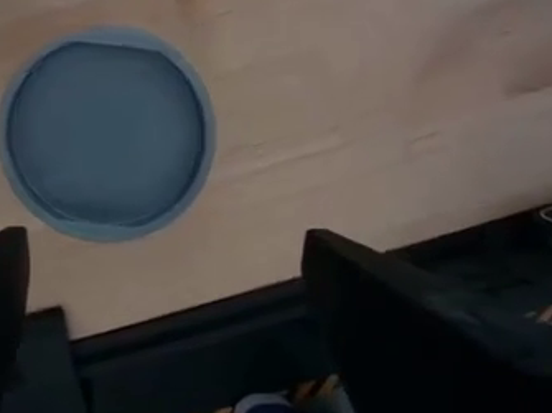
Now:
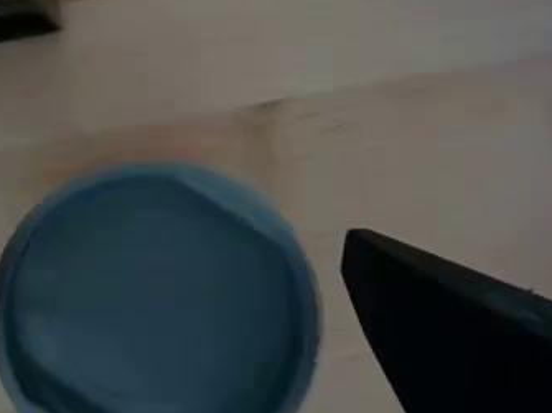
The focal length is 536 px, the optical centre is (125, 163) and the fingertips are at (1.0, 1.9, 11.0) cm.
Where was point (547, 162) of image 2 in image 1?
[396, 8]
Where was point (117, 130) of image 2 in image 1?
[76, 5]
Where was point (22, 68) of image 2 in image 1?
out of view
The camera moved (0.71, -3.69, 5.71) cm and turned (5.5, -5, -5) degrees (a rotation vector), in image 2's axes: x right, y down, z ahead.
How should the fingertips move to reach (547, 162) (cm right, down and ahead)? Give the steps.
In image 1: (396, 8)
Lens distortion: small
With the camera's turn undone = (396, 8) rotated by (-5.5, 5, 5) degrees = (462, 83)
Parallax in x = 462 - 547 = -85 px
Pixels from centre = 462 - 125 = 337 px
Depth = (focal length × move right - pixels from centre × move ahead) / parallax = (536 × 0.71 - 337 × 5.71) / (-85) = (380.56 - 1924.27) / (-85) = -1543.71 / (-85) = 18.2 cm
Right of the camera ≈ 14.6 cm
Down from the camera ≈ -0.1 cm
Offset = (right, down, depth) - fingertips = (14.6, -0.1, 18.2) - (1.0, 1.9, 11.0) = (13.6, -2.0, 7.2) cm
Is that point where the fingertips would close? no
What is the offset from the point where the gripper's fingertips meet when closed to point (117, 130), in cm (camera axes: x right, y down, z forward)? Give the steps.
In image 1: (76, 5)
Lens distortion: small
With the camera's turn undone = (76, 5) rotated by (-5.5, 5, 5) degrees = (135, 58)
Parallax in y = 58 - 130 = -72 px
Pixels from centre = 58 - 163 = -105 px
Depth = (focal length × move down - pixels from centre × move ahead) / parallax = (536 × (-3.69) - (-105) × 5.71) / (-72) = (-1977.84 - (-599.55)) / (-72) = -1378.29 / (-72) = 19.1 cm
Right of the camera = (x - centre x) × depth / focal length = (117 - 125) × 19.1 / 536 = -0.3 cm
Down from the camera = (y - centre y) × depth / focal length = (130 - 163) × 19.1 / 536 = -1.2 cm
Offset = (right, down, depth) - fingertips = (-0.3, -1.2, 19.1) - (1.0, 1.9, 11.0) = (-1.3, -3.1, 8.1) cm
Is that point where the fingertips would close? no
